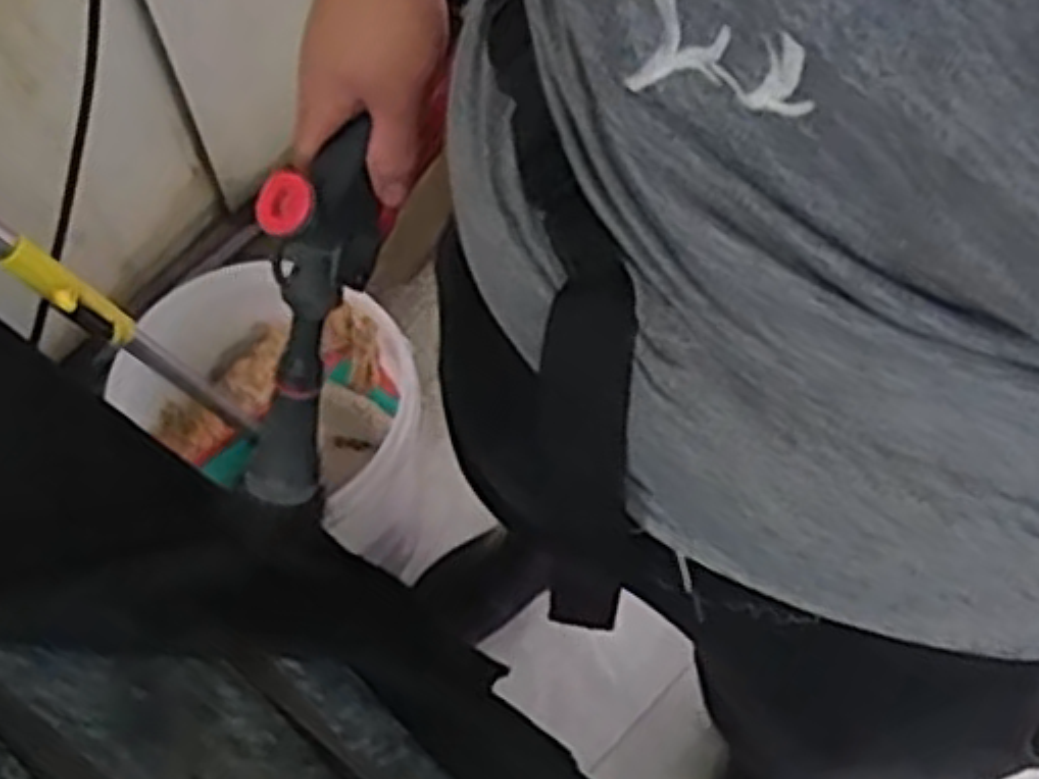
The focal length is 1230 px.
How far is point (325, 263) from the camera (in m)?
0.634
